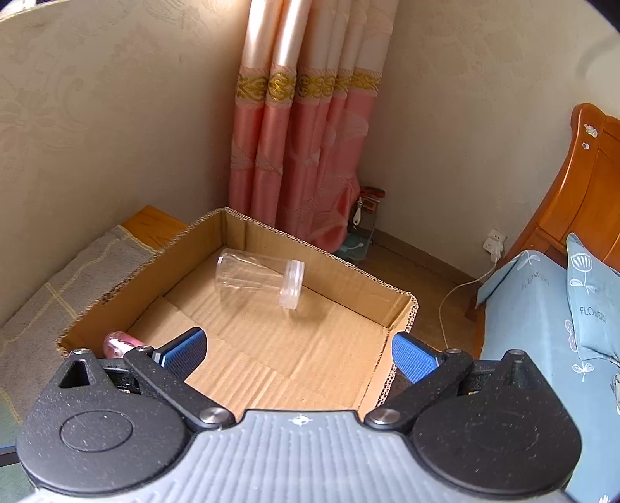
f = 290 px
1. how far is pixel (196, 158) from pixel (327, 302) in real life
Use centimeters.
Around 39.8 centimeters, point to point.
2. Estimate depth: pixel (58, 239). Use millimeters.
The camera is 307 millimeters from pixel (58, 239).
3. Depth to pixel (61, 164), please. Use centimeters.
That's 26.5 centimeters.
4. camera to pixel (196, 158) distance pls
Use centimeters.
That's 52.6 centimeters.
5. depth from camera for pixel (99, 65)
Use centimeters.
It's about 23.7 centimeters away.
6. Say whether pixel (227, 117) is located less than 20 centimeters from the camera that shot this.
No
